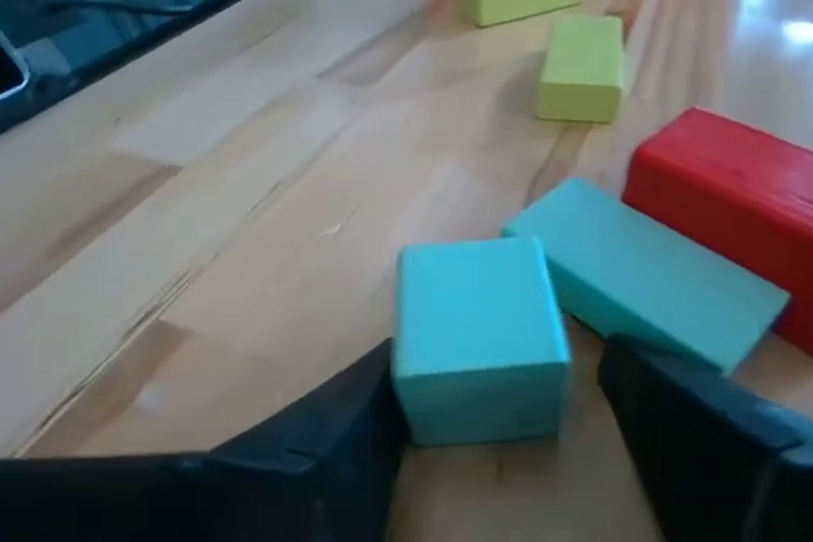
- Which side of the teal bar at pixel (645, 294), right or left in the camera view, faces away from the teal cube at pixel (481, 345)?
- right
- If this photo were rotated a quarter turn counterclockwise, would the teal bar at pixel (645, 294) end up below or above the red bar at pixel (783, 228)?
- below
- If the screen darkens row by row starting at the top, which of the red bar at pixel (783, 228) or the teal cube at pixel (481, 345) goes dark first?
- the red bar
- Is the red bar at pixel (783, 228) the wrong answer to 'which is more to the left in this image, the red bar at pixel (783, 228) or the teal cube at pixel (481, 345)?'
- yes
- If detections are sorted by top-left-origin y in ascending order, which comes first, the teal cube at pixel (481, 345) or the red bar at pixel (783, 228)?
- the red bar
